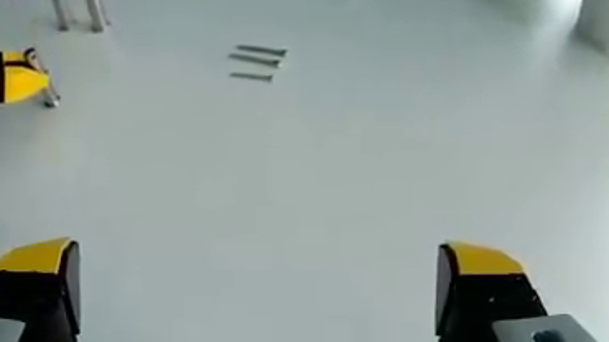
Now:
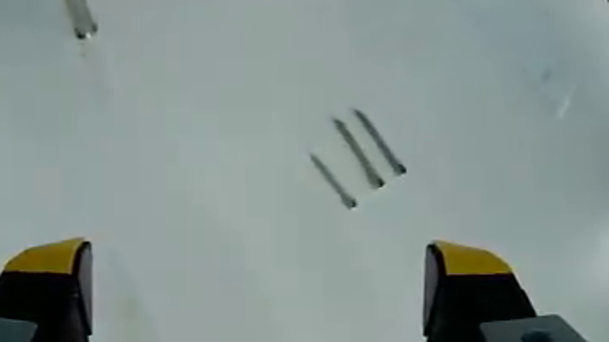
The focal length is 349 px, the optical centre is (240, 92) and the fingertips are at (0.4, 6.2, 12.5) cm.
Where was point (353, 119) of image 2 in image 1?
[241, 50]
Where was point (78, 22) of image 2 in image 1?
[45, 96]
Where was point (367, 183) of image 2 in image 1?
[269, 66]
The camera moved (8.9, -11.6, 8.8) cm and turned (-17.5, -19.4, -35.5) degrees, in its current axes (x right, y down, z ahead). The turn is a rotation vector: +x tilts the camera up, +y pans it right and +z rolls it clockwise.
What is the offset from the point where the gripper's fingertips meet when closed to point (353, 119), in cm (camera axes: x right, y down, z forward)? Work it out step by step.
In image 1: (241, 50)
Lens distortion: small
Without the rotation = (241, 50) rotated by (17.5, 19.4, 35.5) degrees = (428, -17)
Shift in y = -17 - 119 = -136 px
Pixels from centre = -17 - 92 = -109 px
Depth = (focal length · move down - pixels from centre · move ahead) / shift = (349 · (-11.6) - (-109) · 8.8) / (-136) = (-4048.4 - (-959.2)) / (-136) = -3089.2 / (-136) = 22.7 cm
Right of the camera ≈ 7.6 cm
Down from the camera ≈ 1.8 cm
Offset = (right, down, depth) - fingertips = (7.6, 1.8, 22.7) - (0.4, 6.2, 12.5) = (7.2, -4.4, 10.2) cm
Between the fingers? no
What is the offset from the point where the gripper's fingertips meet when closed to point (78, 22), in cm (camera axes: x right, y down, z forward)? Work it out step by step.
In image 1: (45, 96)
Lens distortion: significant, but it mostly cancels in the depth
Without the rotation = (45, 96) rotated by (17.5, 19.4, 35.5) degrees = (228, -81)
Shift in x = 228 - 78 = 150 px
Pixels from centre = 228 - 240 = -12 px
Depth = (focal length · move right - pixels from centre · move ahead) / shift = (349 · 8.9 - (-12) · 8.8) / 150 = (3106.1 - (-105.6)) / 150 = 3211.7 / 150 = 21.4 cm
Right of the camera ≈ -10.9 cm
Down from the camera ≈ -4.8 cm
Offset = (right, down, depth) - fingertips = (-10.9, -4.8, 21.4) - (0.4, 6.2, 12.5) = (-11.3, -11.0, 8.9) cm
Between the fingers? no
